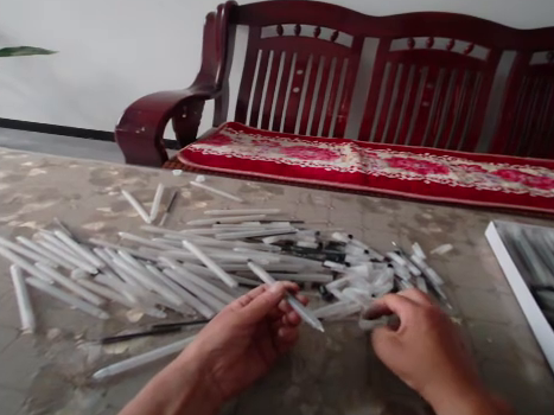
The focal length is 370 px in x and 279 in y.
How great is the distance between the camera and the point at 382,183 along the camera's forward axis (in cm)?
100.2

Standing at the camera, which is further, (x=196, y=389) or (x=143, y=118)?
(x=143, y=118)

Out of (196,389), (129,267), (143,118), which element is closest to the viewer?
(196,389)

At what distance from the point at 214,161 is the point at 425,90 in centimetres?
86.9

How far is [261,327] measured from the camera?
410mm

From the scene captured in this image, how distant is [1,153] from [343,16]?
1.162 meters

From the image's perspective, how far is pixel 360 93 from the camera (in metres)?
1.307

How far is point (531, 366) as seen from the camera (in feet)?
1.436

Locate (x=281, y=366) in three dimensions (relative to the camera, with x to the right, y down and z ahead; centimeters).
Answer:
(0.7, 19.7, 42.4)

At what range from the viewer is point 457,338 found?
0.386 metres

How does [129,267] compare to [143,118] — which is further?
[143,118]

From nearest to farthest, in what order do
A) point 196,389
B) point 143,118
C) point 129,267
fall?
1. point 196,389
2. point 129,267
3. point 143,118

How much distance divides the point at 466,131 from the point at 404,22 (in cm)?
59.5

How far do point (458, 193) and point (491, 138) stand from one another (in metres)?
0.578

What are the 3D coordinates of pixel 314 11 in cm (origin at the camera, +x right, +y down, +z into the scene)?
(13.1, -92.9, 116.7)

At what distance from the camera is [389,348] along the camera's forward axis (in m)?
0.385

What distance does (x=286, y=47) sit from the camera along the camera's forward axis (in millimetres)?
1251

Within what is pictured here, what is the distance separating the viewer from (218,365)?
360mm

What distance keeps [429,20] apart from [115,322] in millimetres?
1425

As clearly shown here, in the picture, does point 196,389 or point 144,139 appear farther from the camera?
point 144,139

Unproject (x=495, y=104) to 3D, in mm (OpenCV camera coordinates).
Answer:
(821, -501, 1277)

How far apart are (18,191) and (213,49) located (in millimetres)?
984

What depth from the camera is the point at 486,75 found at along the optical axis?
123.0 cm
